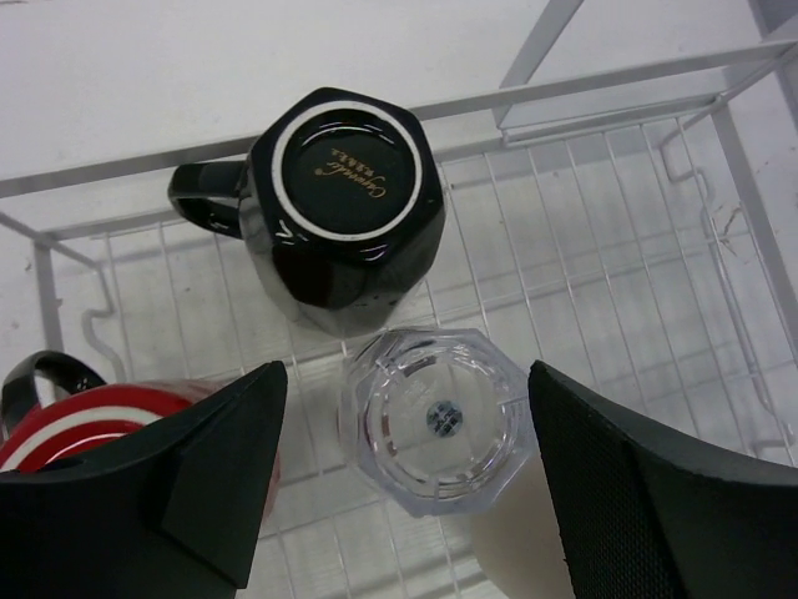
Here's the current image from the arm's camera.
1. If a scanner swept across the photo starting from its left edge, which would it reach first, the black mug near x=339, y=215 or the red mug near x=97, y=412?
the red mug
2. To crop away whatever lies beyond the black mug near x=339, y=215, on the side opposite the red mug near x=97, y=412, which edge of the image would you trim, right or left?
right
3. Is the dish rack near x=611, y=252 closest to the left or right edge of the photo?
right
4. If something struck the dish rack near x=611, y=252 on its right as seen in the photo, would the dish rack near x=611, y=252 move toward the middle or the edge of the frame?
the middle
